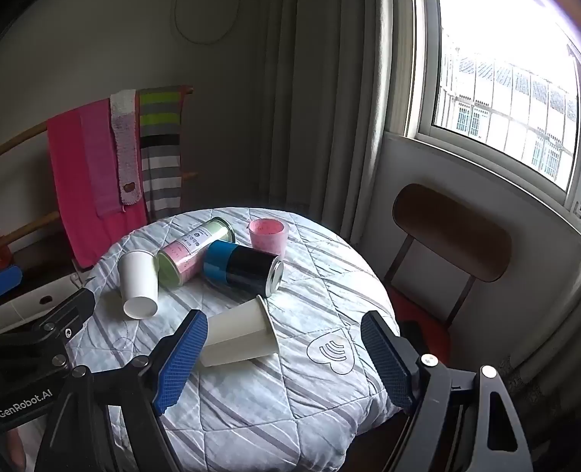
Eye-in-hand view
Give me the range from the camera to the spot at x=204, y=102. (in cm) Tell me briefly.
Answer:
123.6 cm, roughly.
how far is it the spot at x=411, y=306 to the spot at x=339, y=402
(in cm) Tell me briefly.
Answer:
Close to 65.0 cm.
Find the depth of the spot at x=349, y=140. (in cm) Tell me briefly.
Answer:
Depth: 84.8 cm.
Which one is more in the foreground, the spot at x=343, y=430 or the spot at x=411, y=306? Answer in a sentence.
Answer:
The spot at x=343, y=430 is in front.
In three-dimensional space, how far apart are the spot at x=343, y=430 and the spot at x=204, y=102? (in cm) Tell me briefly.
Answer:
roughly 159.7 cm
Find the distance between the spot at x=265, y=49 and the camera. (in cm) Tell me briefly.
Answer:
Depth: 108.5 cm.
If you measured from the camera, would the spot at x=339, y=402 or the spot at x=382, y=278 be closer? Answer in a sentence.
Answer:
The spot at x=339, y=402 is in front.
